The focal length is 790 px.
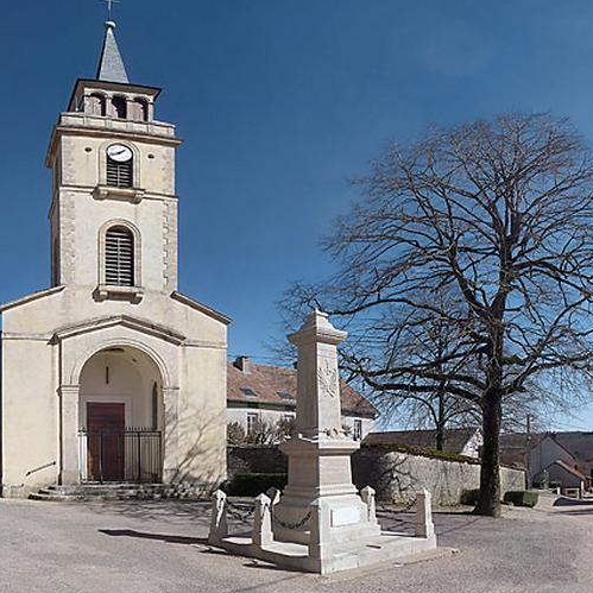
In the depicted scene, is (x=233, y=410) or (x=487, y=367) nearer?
(x=487, y=367)

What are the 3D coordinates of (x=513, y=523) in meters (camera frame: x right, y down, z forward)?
(5.38, 5.61, 19.79)

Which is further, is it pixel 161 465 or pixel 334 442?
pixel 161 465

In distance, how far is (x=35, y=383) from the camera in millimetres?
25176

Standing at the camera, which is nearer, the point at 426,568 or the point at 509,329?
the point at 426,568

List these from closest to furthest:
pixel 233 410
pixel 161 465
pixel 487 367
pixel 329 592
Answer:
pixel 329 592, pixel 487 367, pixel 161 465, pixel 233 410

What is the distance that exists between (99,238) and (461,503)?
15.5m

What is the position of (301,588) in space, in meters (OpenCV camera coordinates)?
(0.06, 4.09, 11.14)

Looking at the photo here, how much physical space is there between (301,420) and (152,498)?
40.6ft

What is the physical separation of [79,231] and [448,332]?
13779mm

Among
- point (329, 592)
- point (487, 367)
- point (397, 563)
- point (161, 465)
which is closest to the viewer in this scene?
point (329, 592)

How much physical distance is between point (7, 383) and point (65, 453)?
289 cm

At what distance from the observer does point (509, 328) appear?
786 inches

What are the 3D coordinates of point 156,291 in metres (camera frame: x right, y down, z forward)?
(-4.95, -0.17, 27.76)

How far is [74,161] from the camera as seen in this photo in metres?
27.6

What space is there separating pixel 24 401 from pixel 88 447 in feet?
12.2

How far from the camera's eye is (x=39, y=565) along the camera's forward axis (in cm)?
1263

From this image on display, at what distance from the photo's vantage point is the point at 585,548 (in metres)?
15.6

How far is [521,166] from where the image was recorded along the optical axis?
2048 centimetres

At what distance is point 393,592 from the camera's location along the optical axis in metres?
11.0

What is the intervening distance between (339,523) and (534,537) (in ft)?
18.3

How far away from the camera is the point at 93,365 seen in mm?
28864

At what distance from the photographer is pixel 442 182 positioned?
20.9 m
